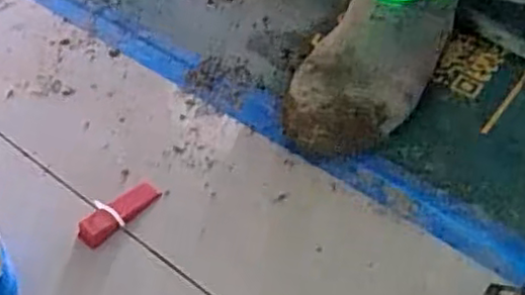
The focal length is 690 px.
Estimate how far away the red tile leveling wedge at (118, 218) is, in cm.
55.4
